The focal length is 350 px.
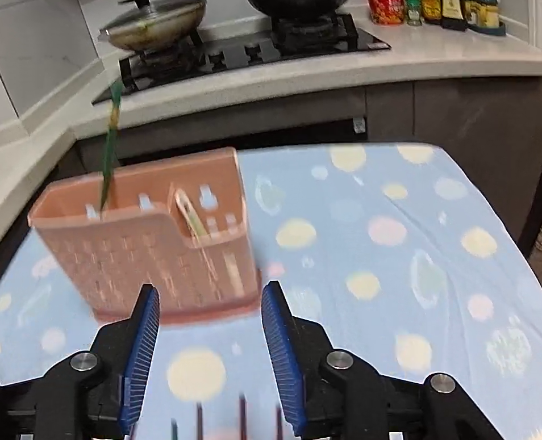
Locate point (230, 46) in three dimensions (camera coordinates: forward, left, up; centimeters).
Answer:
(95.9, 10.6, 51.6)

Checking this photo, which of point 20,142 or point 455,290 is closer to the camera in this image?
point 455,290

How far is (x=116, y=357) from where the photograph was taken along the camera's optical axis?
0.075 m

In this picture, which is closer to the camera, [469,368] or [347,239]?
[469,368]

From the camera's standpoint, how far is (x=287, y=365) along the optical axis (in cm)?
8.4

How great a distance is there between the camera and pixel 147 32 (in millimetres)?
762

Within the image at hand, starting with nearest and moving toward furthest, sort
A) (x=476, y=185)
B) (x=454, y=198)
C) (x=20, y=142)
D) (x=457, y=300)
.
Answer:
(x=457, y=300), (x=454, y=198), (x=20, y=142), (x=476, y=185)

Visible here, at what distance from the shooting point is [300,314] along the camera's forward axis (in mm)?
327

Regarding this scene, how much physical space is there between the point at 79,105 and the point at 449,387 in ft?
3.250

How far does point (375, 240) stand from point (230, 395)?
0.743 ft

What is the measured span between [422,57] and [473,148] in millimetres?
290

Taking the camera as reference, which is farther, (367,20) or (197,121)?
(367,20)

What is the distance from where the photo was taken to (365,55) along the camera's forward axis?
2.383 feet

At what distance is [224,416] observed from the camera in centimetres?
25.6

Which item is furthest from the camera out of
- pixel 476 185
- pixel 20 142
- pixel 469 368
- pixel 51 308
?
pixel 476 185

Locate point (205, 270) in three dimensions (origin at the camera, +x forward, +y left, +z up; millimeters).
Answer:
(292, 54, -43)

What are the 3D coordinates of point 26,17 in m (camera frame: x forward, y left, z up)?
(0.688, 0.660, 0.575)

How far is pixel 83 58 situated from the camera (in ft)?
3.360

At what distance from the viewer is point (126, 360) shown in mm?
74

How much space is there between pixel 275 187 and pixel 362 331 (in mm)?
247

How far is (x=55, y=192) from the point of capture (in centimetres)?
29.0

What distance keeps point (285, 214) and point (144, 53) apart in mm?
747

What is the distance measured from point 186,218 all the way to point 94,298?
5.16 inches
